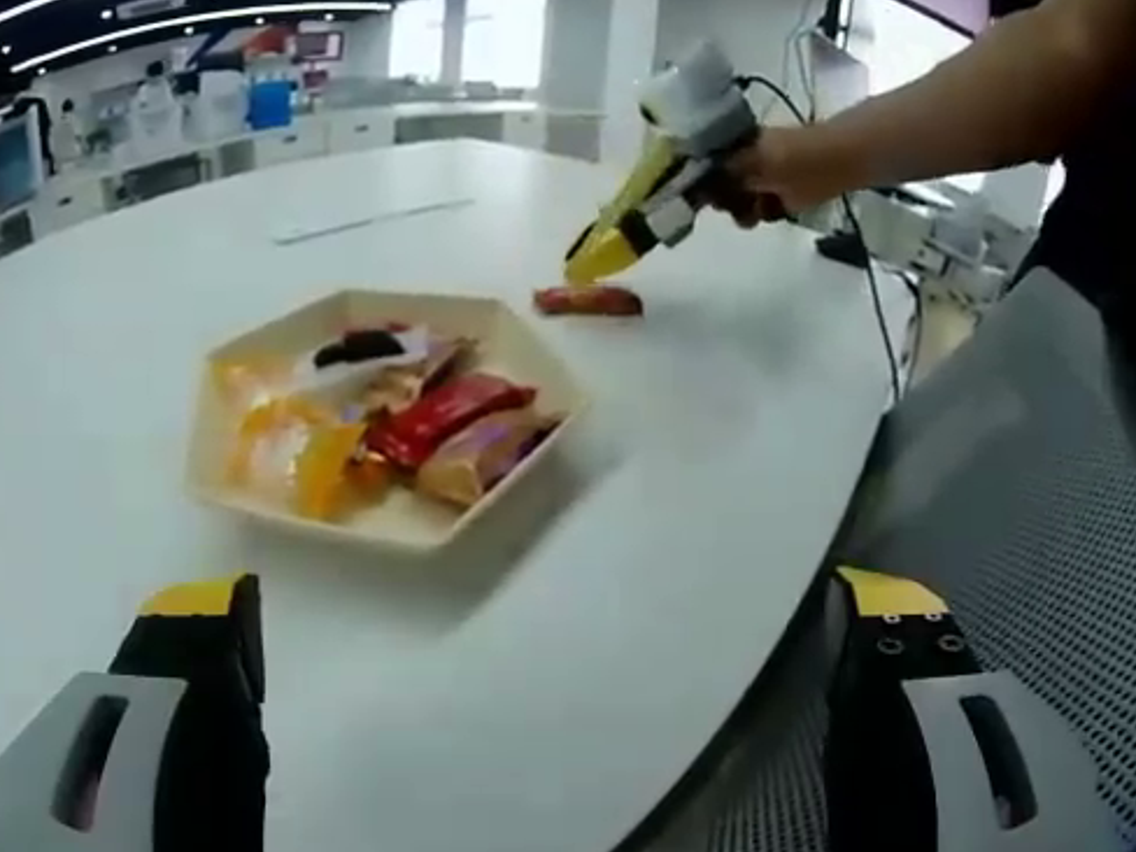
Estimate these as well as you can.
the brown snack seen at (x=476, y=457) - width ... 0.03 m
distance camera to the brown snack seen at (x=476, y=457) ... 0.21 m
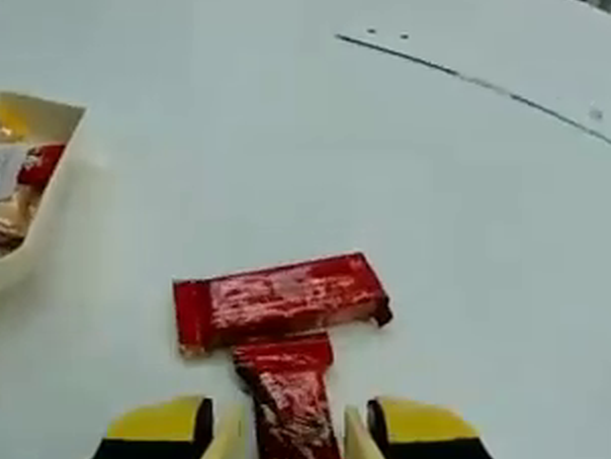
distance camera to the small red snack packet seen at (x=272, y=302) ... 0.17 m
